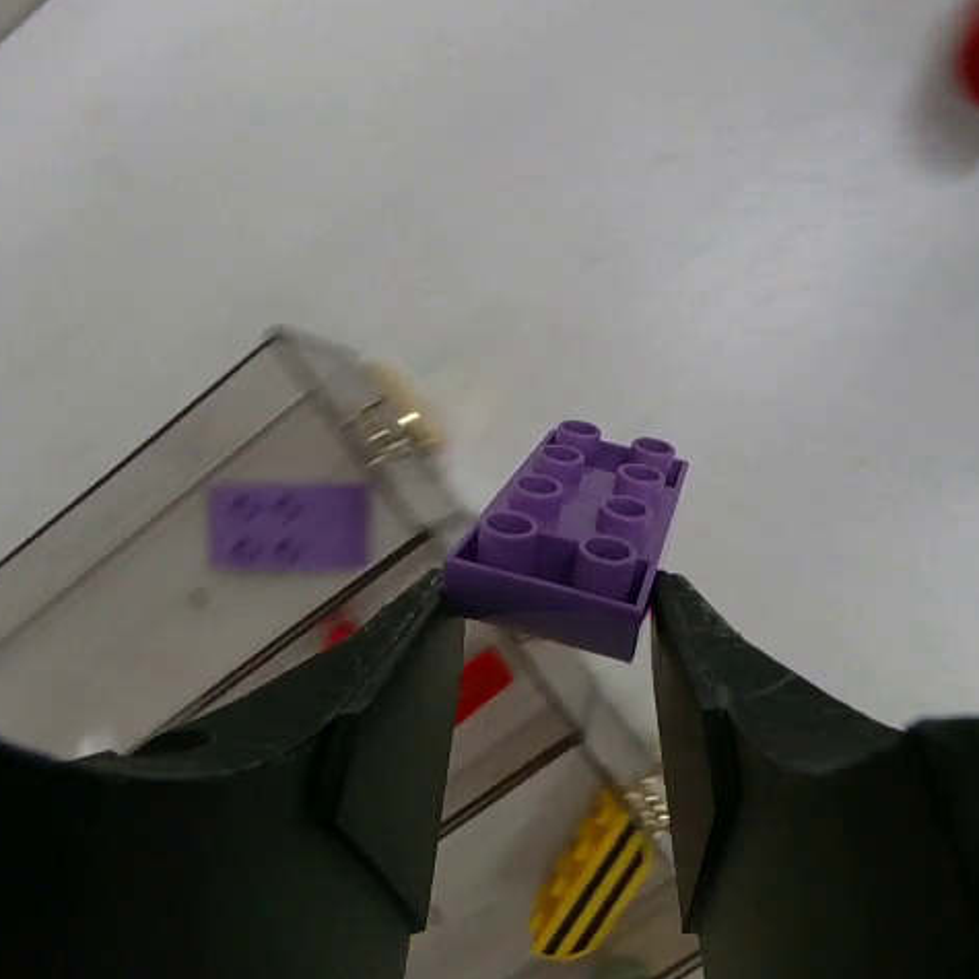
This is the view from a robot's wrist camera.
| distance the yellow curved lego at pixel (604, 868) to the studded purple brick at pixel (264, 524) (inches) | 7 |
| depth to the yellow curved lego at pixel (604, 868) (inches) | 11 |
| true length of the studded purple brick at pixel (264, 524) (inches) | 2 |
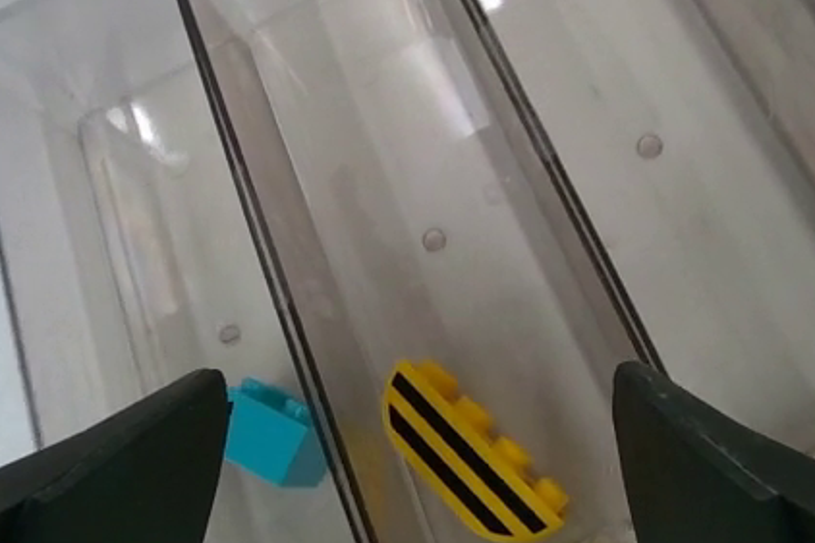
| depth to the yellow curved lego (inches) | 8 |
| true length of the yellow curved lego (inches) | 2 |
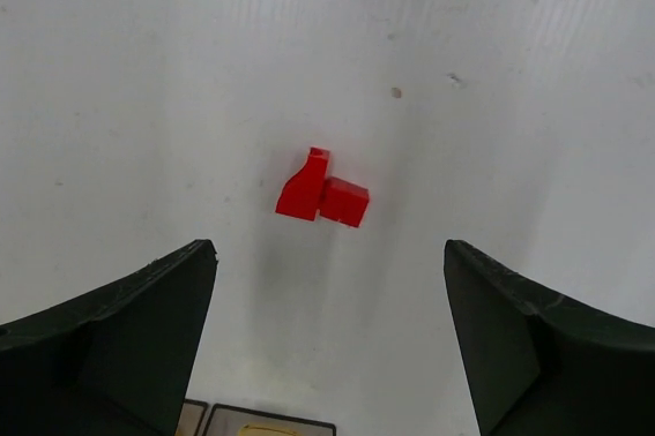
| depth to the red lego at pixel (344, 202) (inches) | 8 |
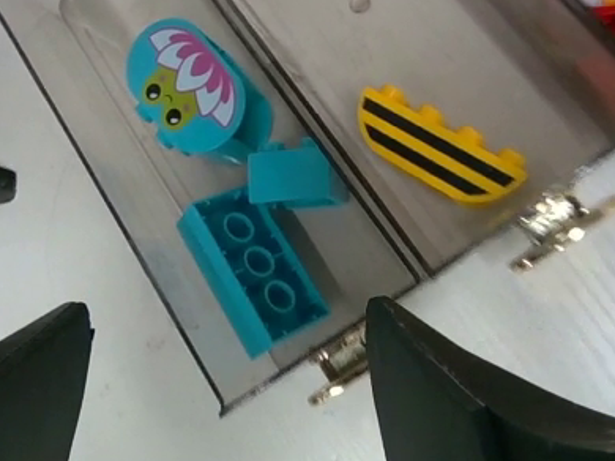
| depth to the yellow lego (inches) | 8 |
